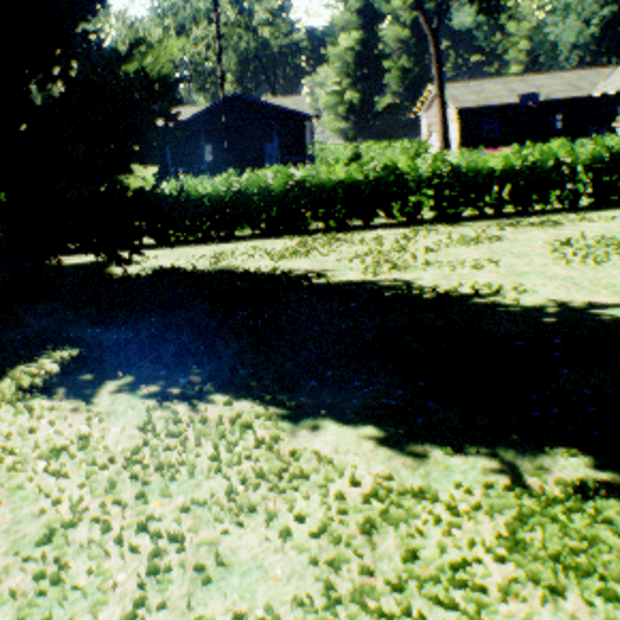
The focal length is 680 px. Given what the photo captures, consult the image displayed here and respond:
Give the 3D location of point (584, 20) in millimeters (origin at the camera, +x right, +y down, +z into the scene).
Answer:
(25833, -28344, 70462)

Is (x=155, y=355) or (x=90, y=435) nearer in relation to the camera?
(x=90, y=435)

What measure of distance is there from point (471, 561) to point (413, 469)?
1.41 metres

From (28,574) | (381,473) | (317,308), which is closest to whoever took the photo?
(28,574)

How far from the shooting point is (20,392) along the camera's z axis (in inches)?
350

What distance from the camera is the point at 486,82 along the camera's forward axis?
60569 millimetres

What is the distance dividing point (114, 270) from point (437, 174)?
37.4ft

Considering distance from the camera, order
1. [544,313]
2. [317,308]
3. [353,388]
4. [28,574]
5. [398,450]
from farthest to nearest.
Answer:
1. [317,308]
2. [544,313]
3. [353,388]
4. [398,450]
5. [28,574]

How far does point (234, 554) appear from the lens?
5.31 m

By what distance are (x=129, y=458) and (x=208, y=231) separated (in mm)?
16705

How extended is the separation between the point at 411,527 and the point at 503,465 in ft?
4.57

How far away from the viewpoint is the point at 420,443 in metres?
7.10

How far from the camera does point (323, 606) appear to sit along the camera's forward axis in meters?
4.69

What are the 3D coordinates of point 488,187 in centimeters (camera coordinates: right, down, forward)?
(562, -413, 2381)

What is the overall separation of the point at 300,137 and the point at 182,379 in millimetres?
45168

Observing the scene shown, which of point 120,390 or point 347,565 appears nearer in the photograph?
point 347,565

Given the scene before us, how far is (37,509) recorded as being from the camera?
5.92 meters

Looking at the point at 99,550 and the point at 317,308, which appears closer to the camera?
the point at 99,550

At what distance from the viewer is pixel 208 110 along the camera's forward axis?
4537 cm

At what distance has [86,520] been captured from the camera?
5.75m

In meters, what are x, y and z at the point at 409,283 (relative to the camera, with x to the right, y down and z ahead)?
(1.86, -0.58, 14.42)

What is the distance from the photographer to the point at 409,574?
5.04m

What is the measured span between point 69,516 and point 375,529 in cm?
256
